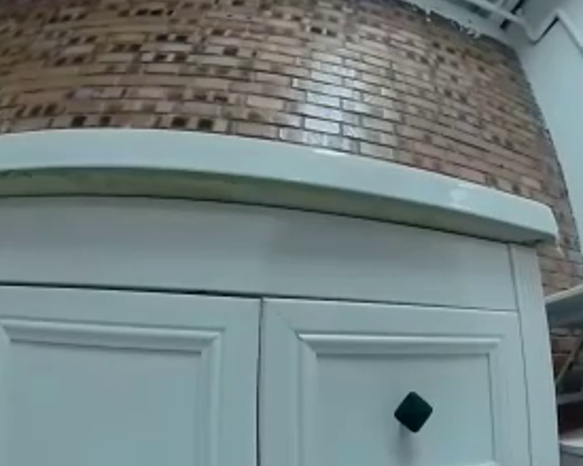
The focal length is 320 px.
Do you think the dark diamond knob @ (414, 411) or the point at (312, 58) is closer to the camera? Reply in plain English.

The dark diamond knob @ (414, 411) and the point at (312, 58) differ in depth, and the closer of them is the dark diamond knob @ (414, 411).

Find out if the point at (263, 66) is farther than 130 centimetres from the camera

No.

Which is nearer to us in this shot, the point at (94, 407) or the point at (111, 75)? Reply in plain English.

Of the point at (94, 407) and the point at (111, 75), the lower depth value goes to the point at (94, 407).

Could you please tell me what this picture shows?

It shows the front of a white cabinet with a pale countertop, standing against a brown wall with a brick-like pattern.

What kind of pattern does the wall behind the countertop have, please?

It has a brick-like pattern of small rectangles in rows.

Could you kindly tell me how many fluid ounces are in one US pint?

There are 16 US fluid ounces in one US pint.

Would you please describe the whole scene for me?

A white cabinet with framed panels fills the lower part of the view, and a dark knob is fitted to the panel on the right. A glossy pale top with rounded edges sits above it, and behind that is a wall in shades of brown and tan. Part of a pale wall and some other items can be seen along the right edge.

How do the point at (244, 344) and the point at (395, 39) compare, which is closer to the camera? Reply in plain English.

Between the point at (244, 344) and the point at (395, 39), the one that comes first in depth is the point at (244, 344).

